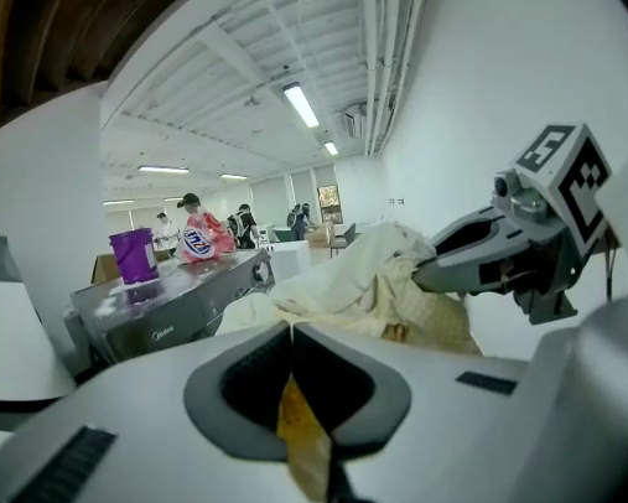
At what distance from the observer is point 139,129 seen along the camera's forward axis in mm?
1505

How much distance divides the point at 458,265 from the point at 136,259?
784 mm

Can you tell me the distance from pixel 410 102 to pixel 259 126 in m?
2.500

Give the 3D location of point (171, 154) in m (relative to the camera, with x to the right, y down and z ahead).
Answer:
(-2.822, -1.923, 2.778)

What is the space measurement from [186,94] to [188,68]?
18.23 inches

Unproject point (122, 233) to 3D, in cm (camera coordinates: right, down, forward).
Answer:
(-62.9, -4.3, 42.8)

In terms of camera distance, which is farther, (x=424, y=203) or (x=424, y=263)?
(x=424, y=203)

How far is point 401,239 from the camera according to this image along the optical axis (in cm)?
16.0

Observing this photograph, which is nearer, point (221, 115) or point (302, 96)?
point (302, 96)

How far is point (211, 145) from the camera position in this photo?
2935mm

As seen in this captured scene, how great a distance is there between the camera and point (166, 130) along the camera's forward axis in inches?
75.22

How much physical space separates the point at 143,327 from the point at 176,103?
8.973ft

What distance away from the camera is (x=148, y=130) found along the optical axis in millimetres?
1627

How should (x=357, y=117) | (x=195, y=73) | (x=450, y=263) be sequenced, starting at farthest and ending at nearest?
(x=357, y=117), (x=195, y=73), (x=450, y=263)

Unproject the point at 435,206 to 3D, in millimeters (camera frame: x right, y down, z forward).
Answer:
(1479, -510, 2065)

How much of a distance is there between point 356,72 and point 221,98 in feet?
5.866

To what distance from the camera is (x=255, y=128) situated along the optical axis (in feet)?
9.369

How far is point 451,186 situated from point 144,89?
131.32 inches

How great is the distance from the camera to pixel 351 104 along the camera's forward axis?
2.637 m

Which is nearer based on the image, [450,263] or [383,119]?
[450,263]

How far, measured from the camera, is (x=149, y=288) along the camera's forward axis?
404 millimetres

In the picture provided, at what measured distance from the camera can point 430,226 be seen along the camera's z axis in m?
2.339

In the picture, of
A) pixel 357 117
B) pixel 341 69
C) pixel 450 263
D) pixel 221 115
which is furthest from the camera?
pixel 357 117
